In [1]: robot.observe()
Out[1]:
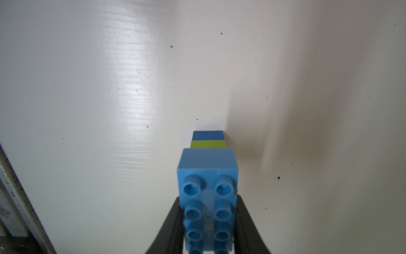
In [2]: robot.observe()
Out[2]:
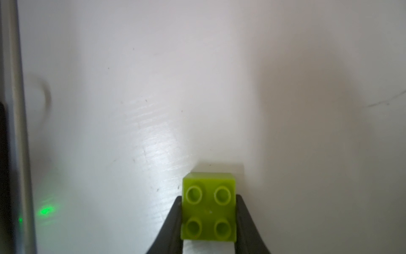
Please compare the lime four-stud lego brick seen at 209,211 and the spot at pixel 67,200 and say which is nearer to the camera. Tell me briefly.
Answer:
That would be the lime four-stud lego brick seen at 209,211.
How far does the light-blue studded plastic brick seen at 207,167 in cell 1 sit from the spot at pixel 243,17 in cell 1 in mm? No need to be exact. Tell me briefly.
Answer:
Close to 114 mm.
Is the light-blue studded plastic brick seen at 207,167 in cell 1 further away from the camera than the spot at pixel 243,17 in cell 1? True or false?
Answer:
False
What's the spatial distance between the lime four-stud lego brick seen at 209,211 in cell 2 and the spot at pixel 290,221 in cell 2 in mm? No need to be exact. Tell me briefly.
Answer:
Looks like 56 mm.
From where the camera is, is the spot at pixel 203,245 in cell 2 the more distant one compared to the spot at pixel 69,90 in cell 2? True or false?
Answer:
False
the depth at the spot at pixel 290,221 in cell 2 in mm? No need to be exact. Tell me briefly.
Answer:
93 mm.
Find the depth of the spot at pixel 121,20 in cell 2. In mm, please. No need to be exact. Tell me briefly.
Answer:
The depth is 123 mm.
